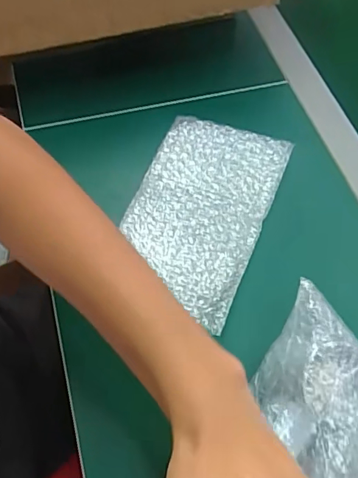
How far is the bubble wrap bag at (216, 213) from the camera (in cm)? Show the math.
Edges: (285, 140), (209, 333)
Real size ≈ 19.1 cm
Size in pixels = √((285 − 209)² + (333 − 140)²) = 207 px
Focal length ≈ 480 px
Depth = focal length × real size ÷ size in pixels = 480 × 19.1 ÷ 207 = 44.3 cm
